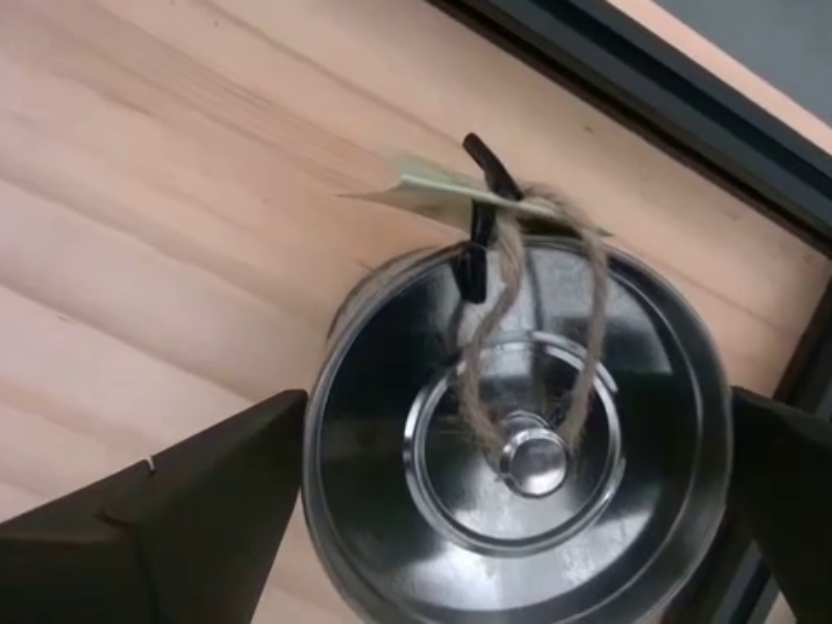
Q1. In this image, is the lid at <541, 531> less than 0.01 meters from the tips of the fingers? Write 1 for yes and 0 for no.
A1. 0

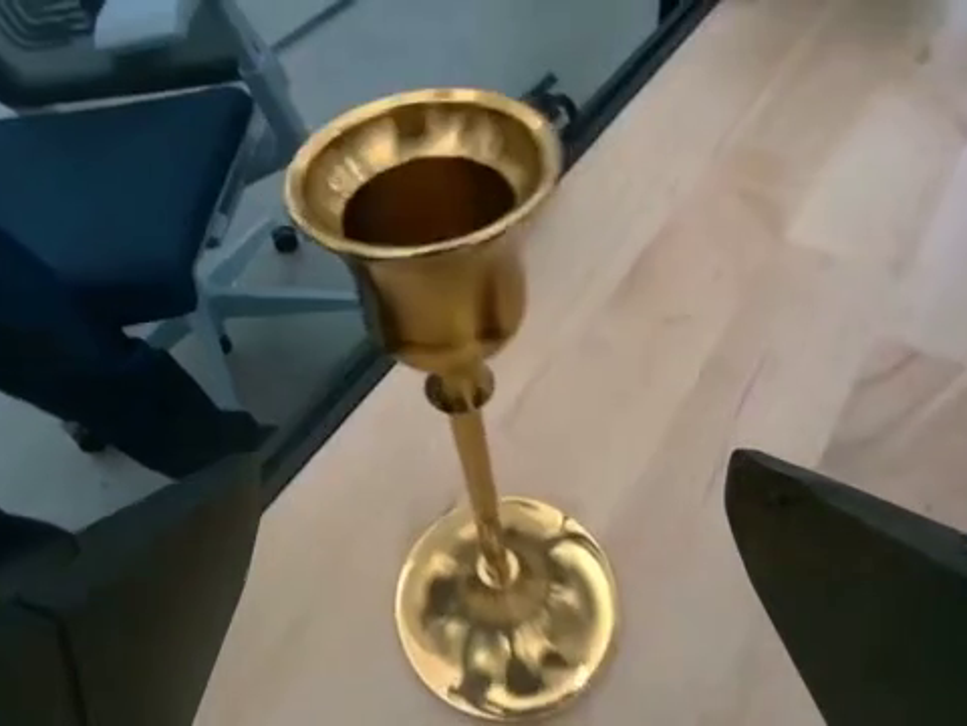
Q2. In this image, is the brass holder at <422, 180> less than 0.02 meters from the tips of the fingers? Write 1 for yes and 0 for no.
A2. 0

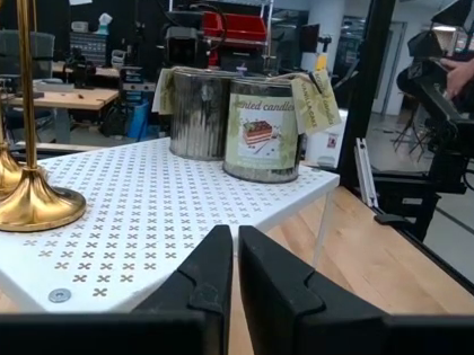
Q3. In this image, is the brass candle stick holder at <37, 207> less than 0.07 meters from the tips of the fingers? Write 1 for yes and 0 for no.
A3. 0

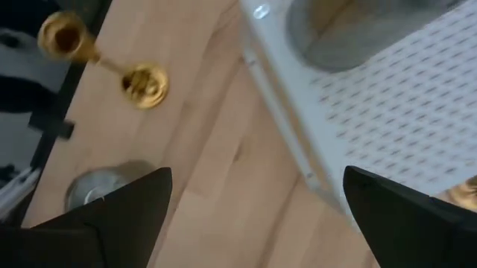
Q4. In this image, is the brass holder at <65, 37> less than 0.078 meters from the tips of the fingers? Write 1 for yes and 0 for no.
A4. 0

